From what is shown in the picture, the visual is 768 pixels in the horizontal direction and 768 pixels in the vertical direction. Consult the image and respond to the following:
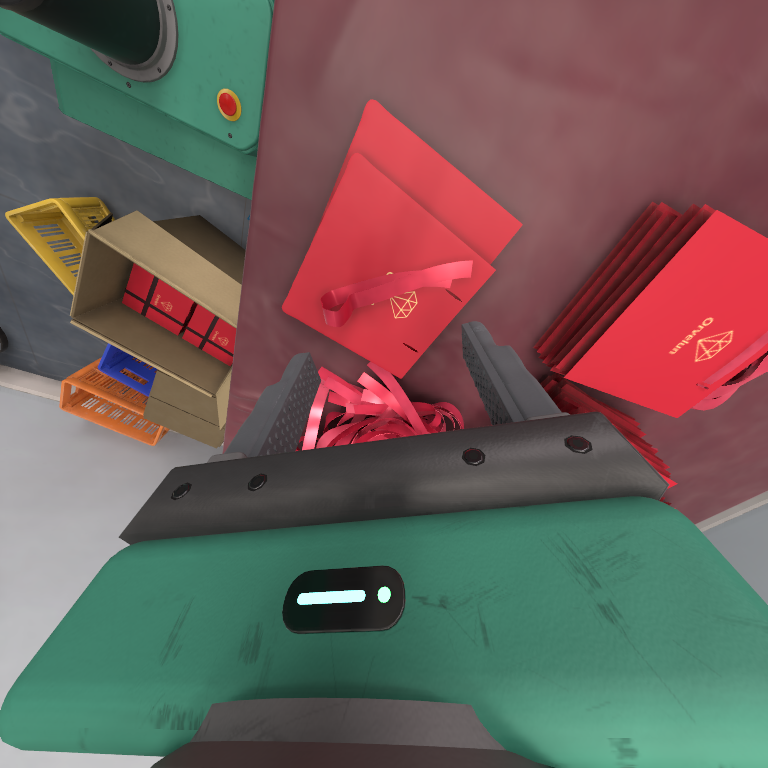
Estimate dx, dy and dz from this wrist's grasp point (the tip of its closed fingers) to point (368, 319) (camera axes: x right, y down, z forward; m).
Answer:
(-0.017, -0.050, 0.132)

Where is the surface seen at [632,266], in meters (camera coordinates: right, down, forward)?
(0.218, -0.103, 0.239)

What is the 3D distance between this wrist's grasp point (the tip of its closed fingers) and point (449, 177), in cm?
17.1

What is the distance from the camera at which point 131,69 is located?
1.736ft

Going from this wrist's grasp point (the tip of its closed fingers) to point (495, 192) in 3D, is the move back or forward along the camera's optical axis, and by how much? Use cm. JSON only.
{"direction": "forward", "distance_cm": 7.8}

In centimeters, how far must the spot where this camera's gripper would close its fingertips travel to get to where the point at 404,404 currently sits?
18.3

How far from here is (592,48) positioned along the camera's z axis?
18.3 cm

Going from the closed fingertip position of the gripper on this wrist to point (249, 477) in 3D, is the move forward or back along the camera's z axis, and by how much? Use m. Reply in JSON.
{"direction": "back", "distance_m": 0.085}

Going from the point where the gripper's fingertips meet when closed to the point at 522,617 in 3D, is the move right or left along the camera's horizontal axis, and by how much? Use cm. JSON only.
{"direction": "right", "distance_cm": 1.7}

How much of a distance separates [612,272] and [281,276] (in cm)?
31.5

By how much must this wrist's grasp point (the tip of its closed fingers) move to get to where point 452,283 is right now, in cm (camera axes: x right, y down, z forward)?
(6.4, -8.0, 11.0)

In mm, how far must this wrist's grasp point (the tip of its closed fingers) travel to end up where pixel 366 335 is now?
148

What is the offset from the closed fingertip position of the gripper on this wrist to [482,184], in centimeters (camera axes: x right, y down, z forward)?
(8.1, -14.9, 7.5)

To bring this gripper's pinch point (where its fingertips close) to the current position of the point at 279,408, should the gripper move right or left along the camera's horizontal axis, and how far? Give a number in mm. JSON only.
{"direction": "left", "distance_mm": 44}

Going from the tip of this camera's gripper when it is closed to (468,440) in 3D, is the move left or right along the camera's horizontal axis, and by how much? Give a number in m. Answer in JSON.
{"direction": "right", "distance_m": 0.018}

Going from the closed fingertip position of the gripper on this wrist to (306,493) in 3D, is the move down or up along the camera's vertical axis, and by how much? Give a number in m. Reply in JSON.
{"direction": "down", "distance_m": 0.041}

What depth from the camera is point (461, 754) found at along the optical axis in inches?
1.09

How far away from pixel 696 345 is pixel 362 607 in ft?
1.186

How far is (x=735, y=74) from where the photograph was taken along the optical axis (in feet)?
0.617

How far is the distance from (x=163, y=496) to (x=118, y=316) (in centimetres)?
97.6
